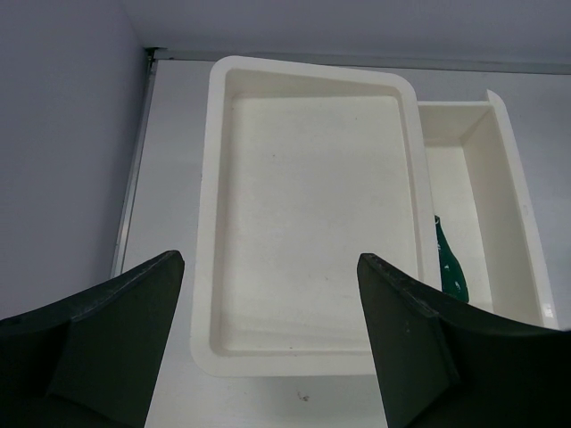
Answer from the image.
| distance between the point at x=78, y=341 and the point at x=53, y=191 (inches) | 17.0 |
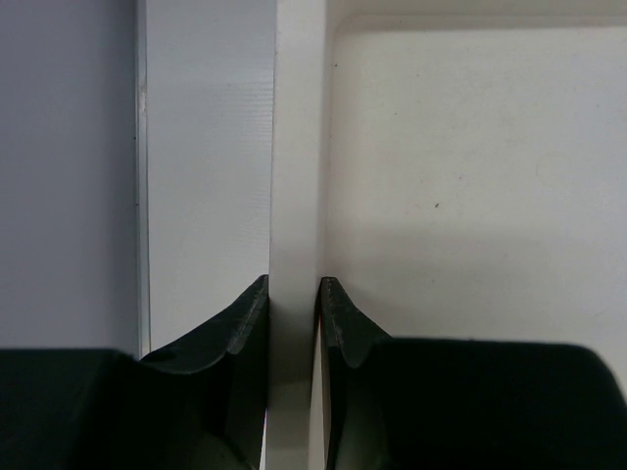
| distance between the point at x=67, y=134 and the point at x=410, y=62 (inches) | 12.6 |
